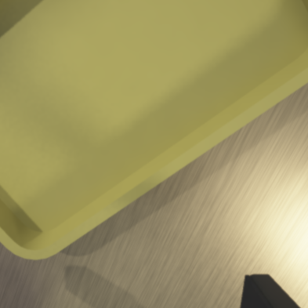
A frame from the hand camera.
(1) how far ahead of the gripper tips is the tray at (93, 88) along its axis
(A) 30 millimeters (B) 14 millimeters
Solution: (A)
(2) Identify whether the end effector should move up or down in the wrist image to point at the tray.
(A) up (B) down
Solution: (A)
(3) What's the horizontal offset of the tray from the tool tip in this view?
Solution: Left by 3 millimeters.
